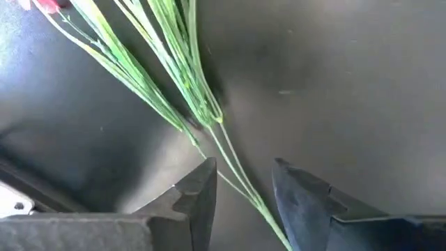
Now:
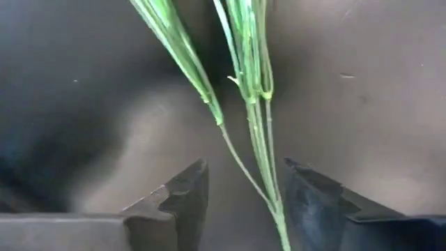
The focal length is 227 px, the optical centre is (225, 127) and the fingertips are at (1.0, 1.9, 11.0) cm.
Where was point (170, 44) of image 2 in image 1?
[147, 98]
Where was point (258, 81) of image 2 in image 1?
[207, 110]
